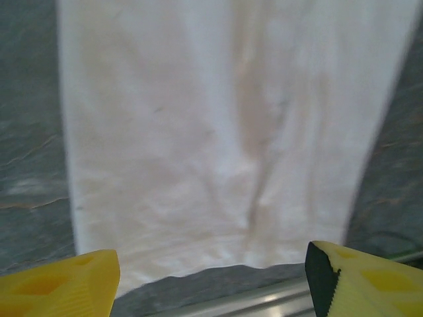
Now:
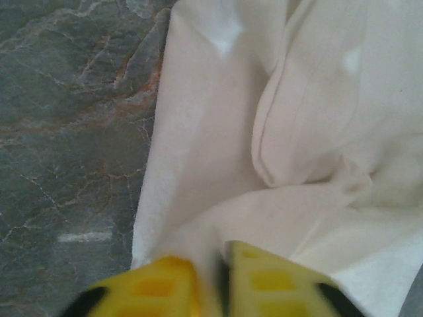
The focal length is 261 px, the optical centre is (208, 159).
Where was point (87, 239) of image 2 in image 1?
out of view
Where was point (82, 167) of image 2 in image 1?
out of view
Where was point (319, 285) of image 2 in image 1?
on the gripper
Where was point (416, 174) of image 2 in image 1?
out of view
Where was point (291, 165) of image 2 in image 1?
out of view
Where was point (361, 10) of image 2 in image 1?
out of view
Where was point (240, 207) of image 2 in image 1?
out of view
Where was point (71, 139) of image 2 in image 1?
out of view
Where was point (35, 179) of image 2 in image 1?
out of view
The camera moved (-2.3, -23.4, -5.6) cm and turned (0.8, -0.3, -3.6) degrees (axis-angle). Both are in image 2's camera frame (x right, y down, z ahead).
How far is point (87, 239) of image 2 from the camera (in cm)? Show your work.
Match in image 1: out of view, so can't triangulate
Estimated depth ≈ 12.6 cm
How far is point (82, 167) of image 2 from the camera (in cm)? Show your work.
Match in image 1: out of view, so can't triangulate
Estimated depth ≈ 11.4 cm
